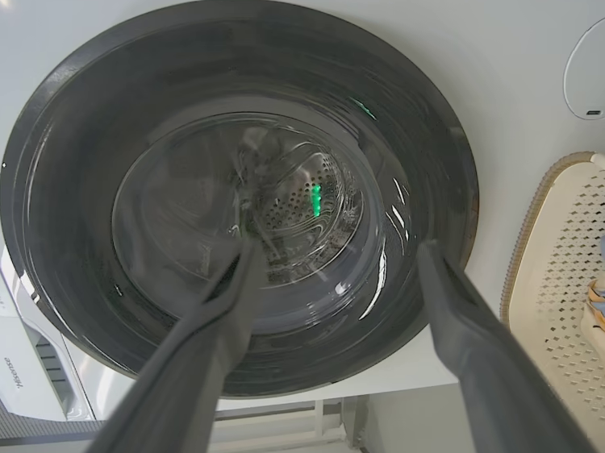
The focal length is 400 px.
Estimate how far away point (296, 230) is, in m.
0.496
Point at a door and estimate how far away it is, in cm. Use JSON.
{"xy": [78, 139], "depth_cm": 33.9}
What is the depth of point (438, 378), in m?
0.584
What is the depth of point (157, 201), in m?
0.428
